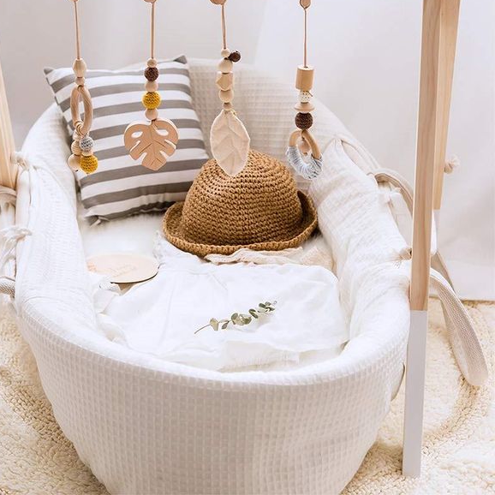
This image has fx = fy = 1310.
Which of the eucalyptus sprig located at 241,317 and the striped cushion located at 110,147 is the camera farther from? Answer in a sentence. Checking the eucalyptus sprig located at 241,317 against the striped cushion located at 110,147, the farther from the camera turns out to be the striped cushion.
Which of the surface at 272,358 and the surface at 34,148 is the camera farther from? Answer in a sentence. Checking the surface at 272,358 against the surface at 34,148, the farther from the camera turns out to be the surface at 34,148.
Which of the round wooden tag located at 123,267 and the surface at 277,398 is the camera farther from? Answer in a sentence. Checking the round wooden tag located at 123,267 against the surface at 277,398, the farther from the camera turns out to be the round wooden tag located at 123,267.
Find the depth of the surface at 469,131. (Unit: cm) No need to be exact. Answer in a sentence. The distance from the camera to the surface at 469,131 is 213cm.
